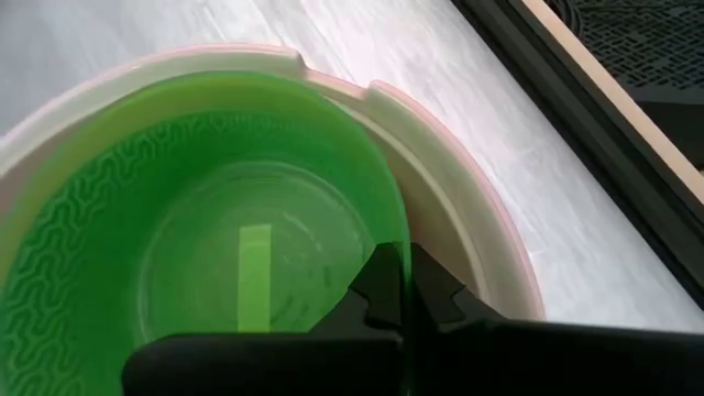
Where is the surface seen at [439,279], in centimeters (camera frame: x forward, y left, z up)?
(7.9, -1.9, -1.8)

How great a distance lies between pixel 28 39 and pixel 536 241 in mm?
343

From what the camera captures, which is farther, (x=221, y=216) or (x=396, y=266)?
(x=221, y=216)

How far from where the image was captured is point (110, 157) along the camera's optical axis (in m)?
0.118

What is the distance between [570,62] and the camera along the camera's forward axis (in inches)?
7.49

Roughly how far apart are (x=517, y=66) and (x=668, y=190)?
9.8cm

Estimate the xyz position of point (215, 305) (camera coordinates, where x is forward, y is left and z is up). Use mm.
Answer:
(129, 49, -38)

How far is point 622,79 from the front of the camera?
0.605 ft

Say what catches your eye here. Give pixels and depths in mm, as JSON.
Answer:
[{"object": "bright green bowl", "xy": [199, 242], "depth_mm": 133}]

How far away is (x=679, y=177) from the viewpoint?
6.66 inches

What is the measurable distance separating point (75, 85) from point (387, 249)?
24.2cm

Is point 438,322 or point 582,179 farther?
point 582,179

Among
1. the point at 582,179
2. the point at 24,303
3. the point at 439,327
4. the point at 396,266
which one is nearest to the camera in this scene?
the point at 439,327

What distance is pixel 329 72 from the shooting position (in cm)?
21.6

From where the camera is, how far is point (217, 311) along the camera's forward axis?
0.423ft

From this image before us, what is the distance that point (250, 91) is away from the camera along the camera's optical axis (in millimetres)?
116

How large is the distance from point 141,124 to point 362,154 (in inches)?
2.91

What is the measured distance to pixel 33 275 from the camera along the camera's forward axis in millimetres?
112
